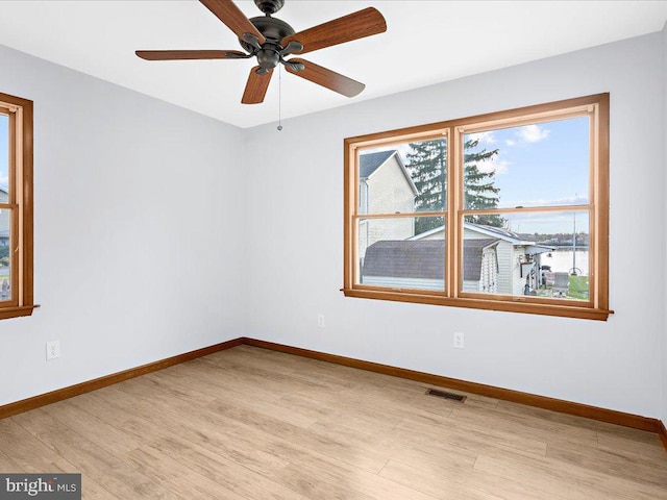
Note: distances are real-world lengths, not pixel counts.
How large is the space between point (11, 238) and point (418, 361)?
131 inches

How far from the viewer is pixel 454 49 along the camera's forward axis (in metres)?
2.63

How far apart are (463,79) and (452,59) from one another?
37 centimetres

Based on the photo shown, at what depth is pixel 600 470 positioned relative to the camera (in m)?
2.04

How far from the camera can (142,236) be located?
3.46m

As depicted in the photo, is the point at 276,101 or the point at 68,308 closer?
the point at 68,308

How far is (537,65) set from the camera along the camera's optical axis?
110 inches

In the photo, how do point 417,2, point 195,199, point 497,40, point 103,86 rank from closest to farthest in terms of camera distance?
point 417,2 → point 497,40 → point 103,86 → point 195,199

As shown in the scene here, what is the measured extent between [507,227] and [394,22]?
5.68 feet

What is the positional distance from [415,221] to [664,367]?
1.98 meters

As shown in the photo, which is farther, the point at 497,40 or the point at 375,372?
the point at 375,372

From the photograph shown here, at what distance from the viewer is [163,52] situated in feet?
6.49

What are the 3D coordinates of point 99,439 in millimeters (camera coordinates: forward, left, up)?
(2328, 1449, -1172)

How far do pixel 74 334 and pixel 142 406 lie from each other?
32.5 inches

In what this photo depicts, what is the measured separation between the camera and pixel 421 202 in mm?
3395

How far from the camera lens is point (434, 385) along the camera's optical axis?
321 centimetres

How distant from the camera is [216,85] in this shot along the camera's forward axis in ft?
10.6

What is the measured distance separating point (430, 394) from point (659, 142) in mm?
2347

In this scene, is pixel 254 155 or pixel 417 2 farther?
pixel 254 155

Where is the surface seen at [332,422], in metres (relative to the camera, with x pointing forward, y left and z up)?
(2.59, 0.00, -1.19)

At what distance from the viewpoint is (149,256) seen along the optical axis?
11.6 feet

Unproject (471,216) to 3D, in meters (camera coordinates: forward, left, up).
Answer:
(3.14, -1.15, 0.28)

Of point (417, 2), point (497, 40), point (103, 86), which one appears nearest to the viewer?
point (417, 2)
